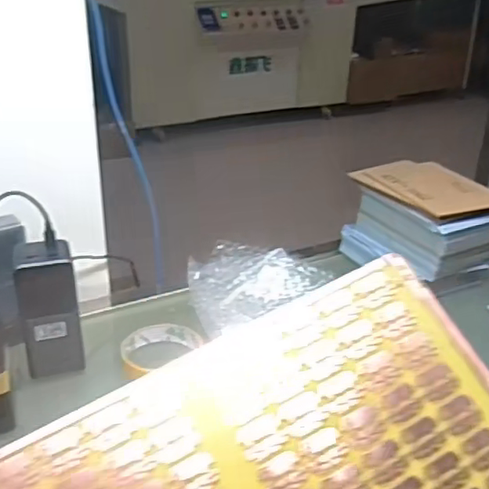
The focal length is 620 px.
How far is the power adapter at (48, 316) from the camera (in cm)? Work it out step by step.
Edge pixels: (38, 241), (59, 374)
True size ≈ 13.1 cm
Size in pixels = √((59 − 38)² + (374 − 241)²) = 135 px
Distance from the camera = focal length × true size ÷ size in pixels = 620 × 13.1 ÷ 135 = 60.2 cm
